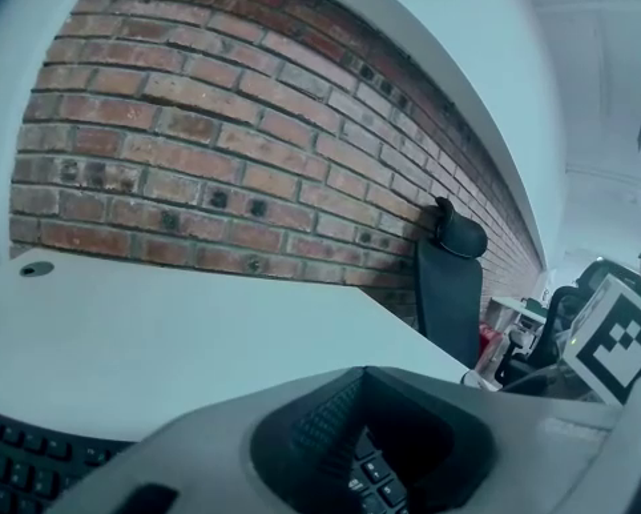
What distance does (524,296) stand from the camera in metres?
2.050

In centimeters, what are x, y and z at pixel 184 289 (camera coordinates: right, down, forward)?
(-23.1, 5.1, 31.5)

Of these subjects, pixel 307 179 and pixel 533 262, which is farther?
pixel 533 262

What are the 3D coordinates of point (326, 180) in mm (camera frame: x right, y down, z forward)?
(11, -178, 457)

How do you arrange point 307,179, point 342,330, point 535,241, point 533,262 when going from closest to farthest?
point 342,330 < point 307,179 < point 535,241 < point 533,262

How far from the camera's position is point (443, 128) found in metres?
0.550

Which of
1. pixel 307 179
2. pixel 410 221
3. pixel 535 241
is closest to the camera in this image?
pixel 307 179

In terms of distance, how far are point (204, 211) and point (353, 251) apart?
0.364m

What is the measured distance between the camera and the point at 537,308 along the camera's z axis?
3.734 feet

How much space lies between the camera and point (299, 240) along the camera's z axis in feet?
1.548

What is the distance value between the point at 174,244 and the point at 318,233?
1.009ft

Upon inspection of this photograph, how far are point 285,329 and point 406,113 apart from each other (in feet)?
2.067

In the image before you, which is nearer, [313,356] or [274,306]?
[313,356]

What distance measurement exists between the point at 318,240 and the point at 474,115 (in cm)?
67.1

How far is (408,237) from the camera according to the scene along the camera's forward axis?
0.618 metres

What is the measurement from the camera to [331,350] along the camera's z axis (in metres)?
0.263

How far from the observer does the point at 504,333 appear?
48.22 inches

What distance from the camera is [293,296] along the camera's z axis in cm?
41.1

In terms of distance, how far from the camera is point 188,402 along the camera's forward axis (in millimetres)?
137

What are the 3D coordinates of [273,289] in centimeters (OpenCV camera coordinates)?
(-9.9, 6.7, 41.8)

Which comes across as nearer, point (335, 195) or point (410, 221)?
point (335, 195)

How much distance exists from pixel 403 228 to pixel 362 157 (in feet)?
0.843

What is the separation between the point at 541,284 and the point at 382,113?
4.081 meters
